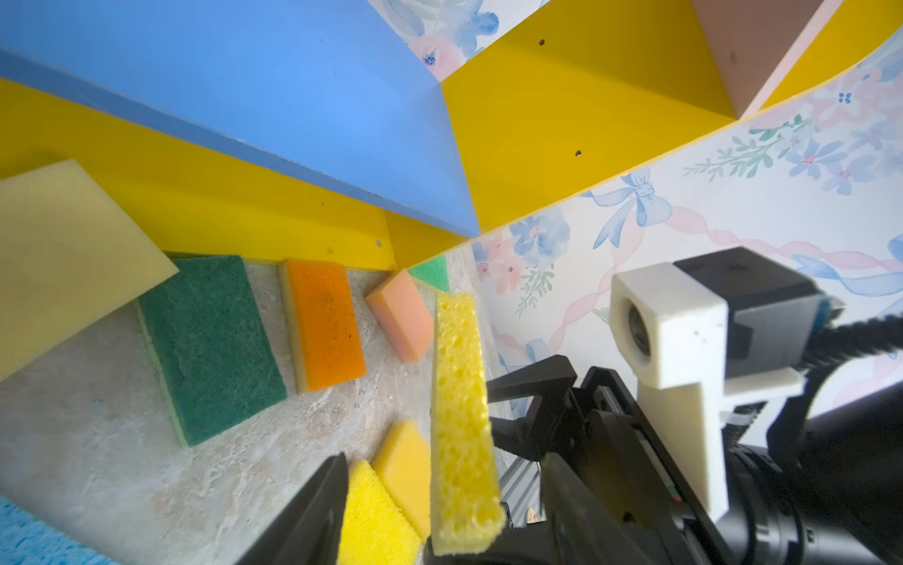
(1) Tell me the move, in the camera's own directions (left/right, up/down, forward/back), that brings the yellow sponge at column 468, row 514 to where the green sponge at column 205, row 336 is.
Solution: Left 172 millimetres, then up 20 millimetres, then forward 145 millimetres.
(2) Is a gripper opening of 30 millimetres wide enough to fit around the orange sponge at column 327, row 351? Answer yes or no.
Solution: No.
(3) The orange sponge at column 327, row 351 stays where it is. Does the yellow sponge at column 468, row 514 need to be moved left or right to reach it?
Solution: Left.
